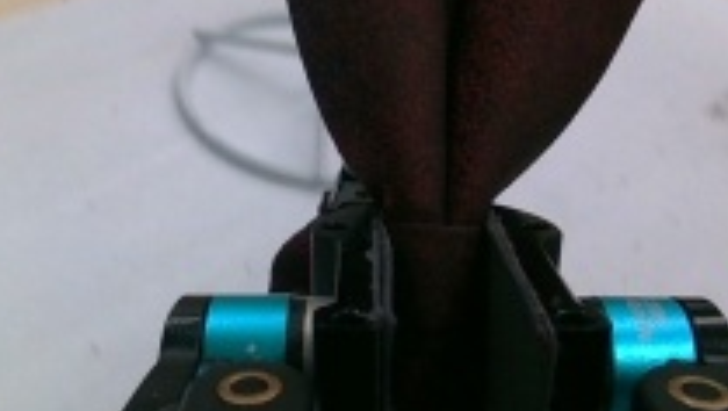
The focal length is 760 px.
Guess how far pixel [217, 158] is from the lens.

roughly 33 cm

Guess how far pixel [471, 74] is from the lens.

roughly 8 cm

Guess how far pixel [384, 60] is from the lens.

roughly 8 cm

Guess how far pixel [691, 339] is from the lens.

roughly 7 cm

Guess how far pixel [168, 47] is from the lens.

roughly 39 cm

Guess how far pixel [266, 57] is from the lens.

roughly 40 cm

